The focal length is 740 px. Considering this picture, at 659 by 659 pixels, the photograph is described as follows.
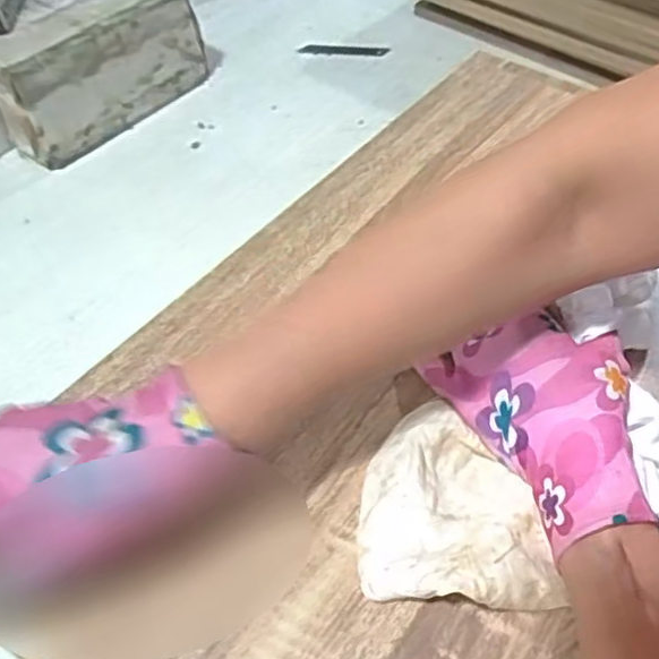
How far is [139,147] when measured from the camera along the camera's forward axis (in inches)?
31.74

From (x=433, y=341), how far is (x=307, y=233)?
8.84 inches

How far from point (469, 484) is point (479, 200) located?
150 mm

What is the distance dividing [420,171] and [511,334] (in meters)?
0.227

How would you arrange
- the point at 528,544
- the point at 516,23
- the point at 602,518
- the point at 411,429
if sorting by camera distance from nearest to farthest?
1. the point at 602,518
2. the point at 528,544
3. the point at 411,429
4. the point at 516,23

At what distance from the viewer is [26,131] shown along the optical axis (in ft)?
2.471

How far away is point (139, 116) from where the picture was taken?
0.823 metres

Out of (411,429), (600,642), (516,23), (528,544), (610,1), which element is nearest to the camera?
(600,642)

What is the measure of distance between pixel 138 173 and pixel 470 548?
0.558 meters

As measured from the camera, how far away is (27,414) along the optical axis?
0.361m

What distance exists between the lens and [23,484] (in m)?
0.323

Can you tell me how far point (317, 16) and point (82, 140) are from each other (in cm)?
34.5

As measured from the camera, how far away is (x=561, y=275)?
0.329 metres

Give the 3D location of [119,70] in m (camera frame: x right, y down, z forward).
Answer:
(-0.194, -0.246, 0.785)

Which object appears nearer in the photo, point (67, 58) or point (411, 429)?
point (411, 429)

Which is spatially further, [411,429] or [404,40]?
[404,40]

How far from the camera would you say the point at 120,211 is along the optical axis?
0.730 metres

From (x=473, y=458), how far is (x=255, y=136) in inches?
19.73

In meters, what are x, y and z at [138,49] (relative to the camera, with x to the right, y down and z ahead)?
(-0.177, -0.268, 0.788)

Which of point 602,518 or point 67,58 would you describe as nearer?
point 602,518

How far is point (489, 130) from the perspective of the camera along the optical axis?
60.0cm

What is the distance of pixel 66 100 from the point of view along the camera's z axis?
754mm

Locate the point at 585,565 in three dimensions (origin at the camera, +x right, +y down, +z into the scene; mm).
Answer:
(115, 105, 310)
